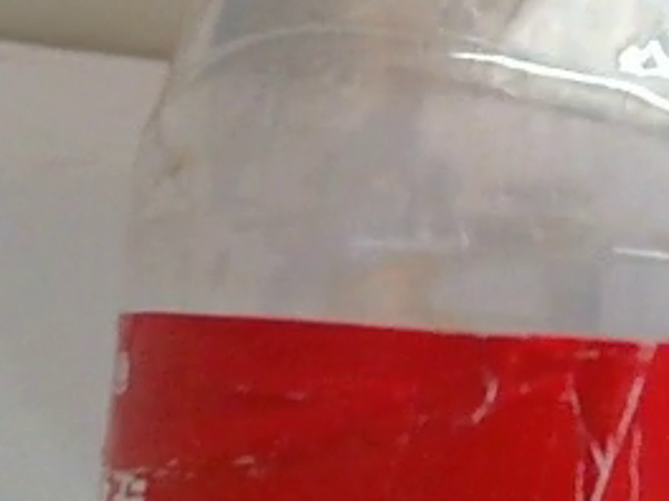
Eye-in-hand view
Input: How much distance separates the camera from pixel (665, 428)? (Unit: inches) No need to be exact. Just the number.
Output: 2
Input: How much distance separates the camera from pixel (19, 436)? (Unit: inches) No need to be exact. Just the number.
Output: 14
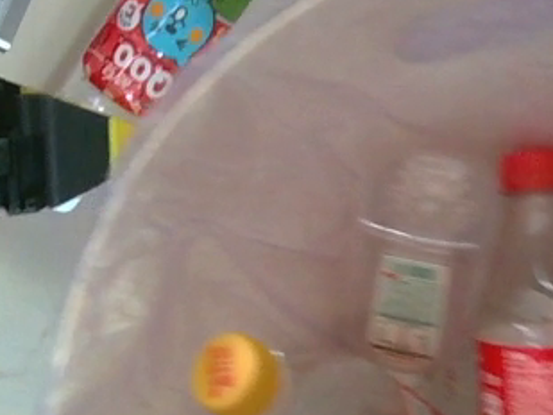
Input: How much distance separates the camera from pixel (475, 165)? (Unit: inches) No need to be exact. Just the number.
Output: 12
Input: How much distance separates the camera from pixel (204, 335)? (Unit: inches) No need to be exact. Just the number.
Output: 12
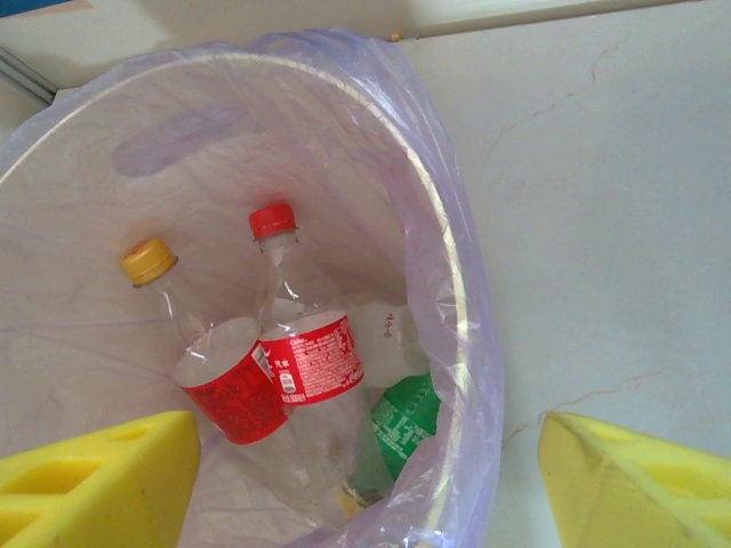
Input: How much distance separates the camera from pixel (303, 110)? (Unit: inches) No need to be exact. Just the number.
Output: 8
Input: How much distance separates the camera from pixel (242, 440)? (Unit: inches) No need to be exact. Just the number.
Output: 13
